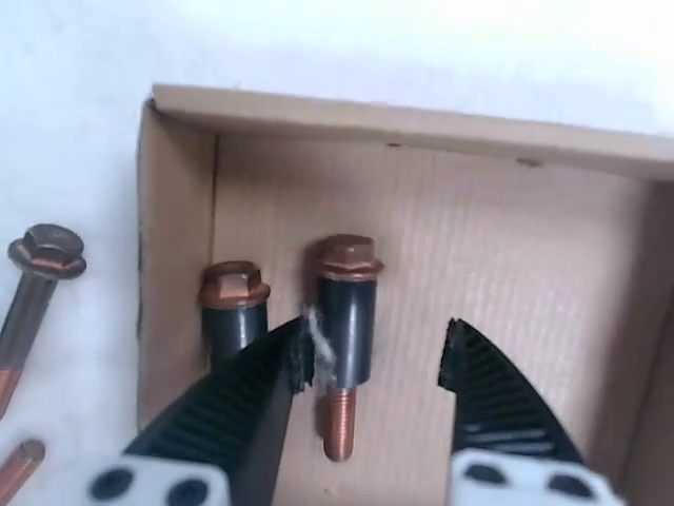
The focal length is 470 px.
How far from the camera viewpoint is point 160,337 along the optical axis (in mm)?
121

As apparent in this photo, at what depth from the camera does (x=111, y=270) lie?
0.15 metres

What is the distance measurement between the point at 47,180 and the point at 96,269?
3.0 centimetres

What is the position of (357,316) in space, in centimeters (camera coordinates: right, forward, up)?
(0.3, 14.1, -1.9)

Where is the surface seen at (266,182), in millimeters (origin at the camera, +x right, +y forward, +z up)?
(-24, 146, 22)

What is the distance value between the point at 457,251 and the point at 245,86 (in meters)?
0.08

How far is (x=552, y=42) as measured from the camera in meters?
0.14

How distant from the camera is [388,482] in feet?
0.56

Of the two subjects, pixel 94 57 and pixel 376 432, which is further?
pixel 376 432

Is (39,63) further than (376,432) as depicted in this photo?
No

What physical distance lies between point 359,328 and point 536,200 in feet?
0.23

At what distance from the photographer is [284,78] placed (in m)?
0.14

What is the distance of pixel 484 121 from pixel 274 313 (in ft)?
0.30

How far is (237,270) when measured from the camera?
142mm

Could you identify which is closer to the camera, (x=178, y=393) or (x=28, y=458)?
(x=178, y=393)

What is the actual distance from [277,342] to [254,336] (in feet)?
0.09

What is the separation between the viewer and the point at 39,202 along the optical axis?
0.486 feet

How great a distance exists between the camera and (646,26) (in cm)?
13.9

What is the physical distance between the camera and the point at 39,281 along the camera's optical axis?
0.14 m

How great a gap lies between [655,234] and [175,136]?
14.7cm

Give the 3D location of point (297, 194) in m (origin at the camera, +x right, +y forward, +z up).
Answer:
(-0.015, 0.146, 0.018)
